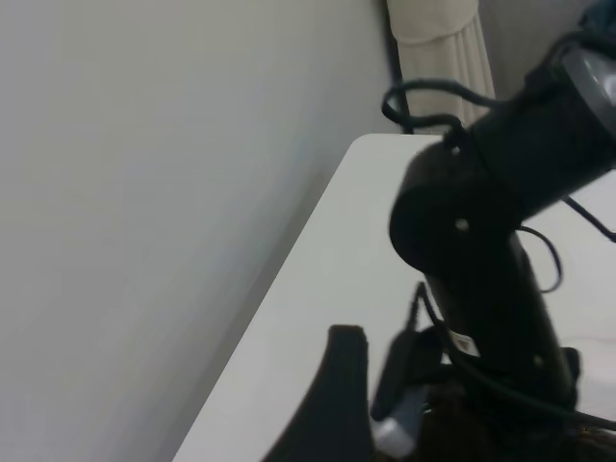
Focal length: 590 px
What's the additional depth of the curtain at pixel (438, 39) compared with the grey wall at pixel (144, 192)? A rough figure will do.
48 cm
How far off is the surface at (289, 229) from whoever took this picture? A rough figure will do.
106 cm
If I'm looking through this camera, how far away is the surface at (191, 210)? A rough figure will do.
84 cm
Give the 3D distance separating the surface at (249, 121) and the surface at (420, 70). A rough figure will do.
55 cm
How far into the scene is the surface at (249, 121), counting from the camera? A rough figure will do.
93 cm
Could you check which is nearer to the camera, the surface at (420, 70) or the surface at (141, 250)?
the surface at (141, 250)
